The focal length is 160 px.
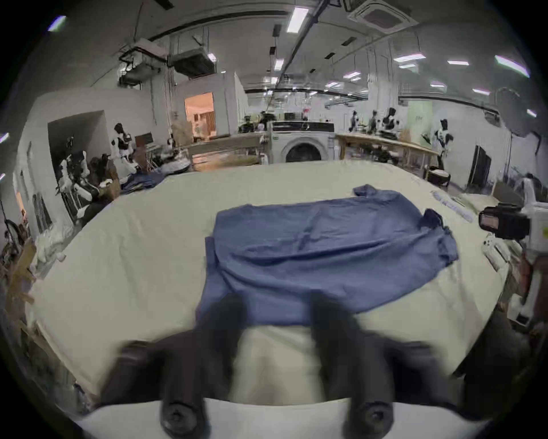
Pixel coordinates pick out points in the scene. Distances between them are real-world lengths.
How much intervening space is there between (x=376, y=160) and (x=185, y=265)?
15.537ft

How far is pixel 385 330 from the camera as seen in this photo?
0.539 feet

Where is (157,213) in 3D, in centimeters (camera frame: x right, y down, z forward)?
(-42.1, -2.4, 48.8)

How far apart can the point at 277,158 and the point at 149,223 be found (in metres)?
1.211

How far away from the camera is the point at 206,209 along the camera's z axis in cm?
49.4

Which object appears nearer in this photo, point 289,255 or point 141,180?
point 289,255

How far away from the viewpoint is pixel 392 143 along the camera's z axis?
130.1 cm

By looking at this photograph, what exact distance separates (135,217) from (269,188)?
1.795ft

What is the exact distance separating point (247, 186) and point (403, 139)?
2.565 metres

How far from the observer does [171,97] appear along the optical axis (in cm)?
391.5

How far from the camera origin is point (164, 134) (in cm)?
430.0

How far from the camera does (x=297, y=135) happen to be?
4.226 ft

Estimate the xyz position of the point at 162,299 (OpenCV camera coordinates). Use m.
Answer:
(-0.200, 0.142, 0.225)

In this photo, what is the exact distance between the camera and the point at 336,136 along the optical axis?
1326 millimetres

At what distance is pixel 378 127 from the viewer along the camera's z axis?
385.5cm

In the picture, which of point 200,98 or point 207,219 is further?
point 200,98

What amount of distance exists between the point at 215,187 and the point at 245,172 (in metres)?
0.253

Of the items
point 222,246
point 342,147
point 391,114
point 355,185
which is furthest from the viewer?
point 391,114

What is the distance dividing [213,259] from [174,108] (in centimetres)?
675.0

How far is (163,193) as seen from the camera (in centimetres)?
65.3

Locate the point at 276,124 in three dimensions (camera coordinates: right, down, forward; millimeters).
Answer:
(20, -820, 1235)

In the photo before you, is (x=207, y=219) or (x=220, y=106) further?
(x=220, y=106)

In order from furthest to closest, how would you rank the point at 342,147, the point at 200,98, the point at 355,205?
the point at 200,98
the point at 342,147
the point at 355,205
